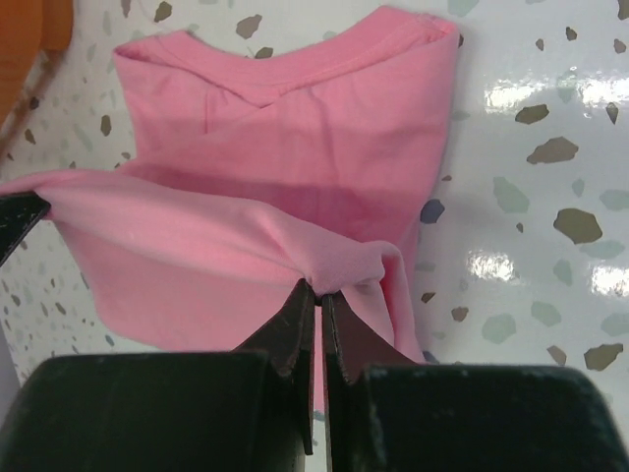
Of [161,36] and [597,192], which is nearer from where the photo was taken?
[597,192]

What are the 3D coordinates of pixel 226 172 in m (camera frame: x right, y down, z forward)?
(-0.067, -0.048, 0.269)

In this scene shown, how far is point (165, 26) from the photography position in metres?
0.272

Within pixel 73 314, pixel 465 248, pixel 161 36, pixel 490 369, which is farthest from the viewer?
pixel 73 314

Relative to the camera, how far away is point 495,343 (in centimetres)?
22.1

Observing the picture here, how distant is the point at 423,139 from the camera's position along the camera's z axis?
199mm

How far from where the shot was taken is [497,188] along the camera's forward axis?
198 mm

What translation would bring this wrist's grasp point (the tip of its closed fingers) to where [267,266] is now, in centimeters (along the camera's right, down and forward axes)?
(-2.2, -0.7, 1.5)

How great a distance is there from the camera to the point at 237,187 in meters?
0.267

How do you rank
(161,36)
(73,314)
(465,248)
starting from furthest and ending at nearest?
(73,314), (161,36), (465,248)

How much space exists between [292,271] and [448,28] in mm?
137

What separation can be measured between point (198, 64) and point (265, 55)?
0.179ft

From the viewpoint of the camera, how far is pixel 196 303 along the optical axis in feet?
0.860

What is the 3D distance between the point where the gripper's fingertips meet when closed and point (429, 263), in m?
0.101

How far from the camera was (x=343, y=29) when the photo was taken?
0.214m

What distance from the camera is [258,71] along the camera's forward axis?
0.789 ft

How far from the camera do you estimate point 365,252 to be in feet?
0.513

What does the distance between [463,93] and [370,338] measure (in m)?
0.156

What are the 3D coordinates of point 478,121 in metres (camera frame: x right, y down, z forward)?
(0.079, -0.061, 0.194)

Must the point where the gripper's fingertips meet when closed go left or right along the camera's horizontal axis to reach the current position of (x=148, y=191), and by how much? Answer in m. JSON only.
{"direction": "left", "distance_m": 0.096}

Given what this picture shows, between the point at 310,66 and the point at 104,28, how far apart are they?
0.194 meters

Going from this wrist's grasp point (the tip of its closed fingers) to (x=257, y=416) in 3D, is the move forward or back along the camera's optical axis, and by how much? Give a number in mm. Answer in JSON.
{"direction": "back", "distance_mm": 114}

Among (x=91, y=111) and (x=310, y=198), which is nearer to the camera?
(x=310, y=198)

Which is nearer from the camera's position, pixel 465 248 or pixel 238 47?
pixel 465 248

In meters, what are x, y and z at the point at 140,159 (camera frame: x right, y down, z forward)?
(-0.145, -0.065, 0.305)

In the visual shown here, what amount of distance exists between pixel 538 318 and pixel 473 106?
0.117 meters

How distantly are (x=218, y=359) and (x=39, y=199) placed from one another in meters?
0.259
